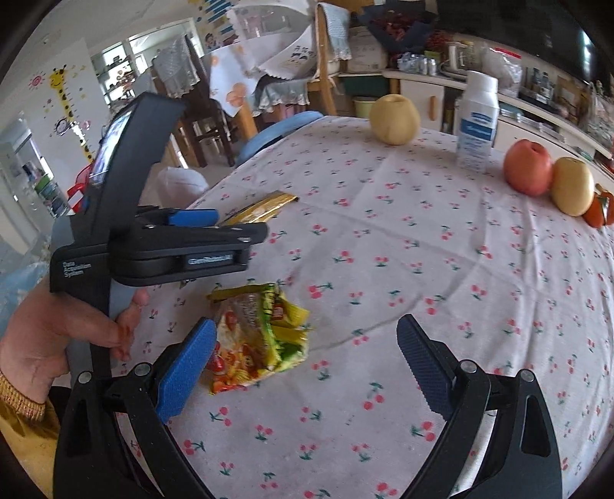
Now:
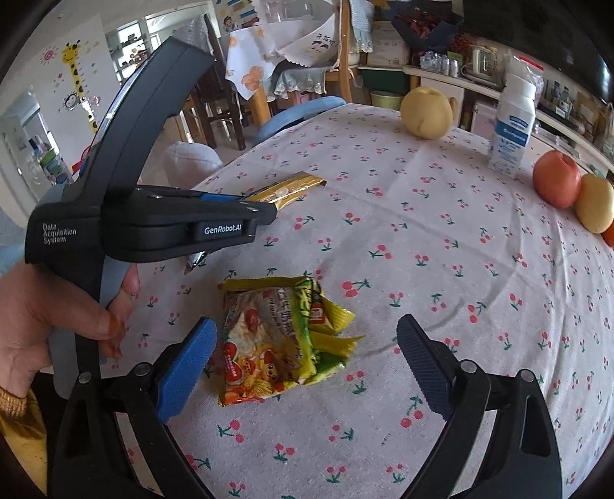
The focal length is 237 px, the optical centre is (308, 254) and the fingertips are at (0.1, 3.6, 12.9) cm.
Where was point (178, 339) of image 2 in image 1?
[176, 343]
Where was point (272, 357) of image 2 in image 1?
[248, 350]
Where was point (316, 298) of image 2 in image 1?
[277, 299]
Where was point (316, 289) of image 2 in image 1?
[278, 292]
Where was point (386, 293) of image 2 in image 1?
[347, 293]
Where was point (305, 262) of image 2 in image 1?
[278, 271]
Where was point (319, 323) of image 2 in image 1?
[279, 319]
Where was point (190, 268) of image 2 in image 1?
[184, 284]
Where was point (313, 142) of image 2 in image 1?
[288, 160]
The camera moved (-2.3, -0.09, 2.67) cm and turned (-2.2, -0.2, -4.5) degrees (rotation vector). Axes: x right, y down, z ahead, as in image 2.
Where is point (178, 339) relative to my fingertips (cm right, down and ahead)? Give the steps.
Same point in image 1: (176, 343)
Lens distortion: too large to triangulate
Estimated depth ≈ 14.2 cm
Right of the camera ≈ -9.3 cm
Down from the camera ≈ 6.1 cm
From the fingertips = (right, down, depth) - fingertips = (-9.3, 6.1, 14.2) - (0.1, 3.6, 12.9) = (-9.4, 2.5, 1.3) cm
Would closing now pinch that exact spot? no
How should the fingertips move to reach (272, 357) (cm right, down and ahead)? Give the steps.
Same point in image 1: (248, 350)
Lens distortion: too large to triangulate
Estimated depth ≈ 11.2 cm
Right of the camera ≈ -1.8 cm
Down from the camera ≈ 5.3 cm
From the fingertips = (right, down, depth) - fingertips = (-1.8, 5.3, 11.2) - (0.1, 3.6, 12.9) = (-1.9, 1.7, -1.7) cm
Would closing now pinch that exact spot? maybe
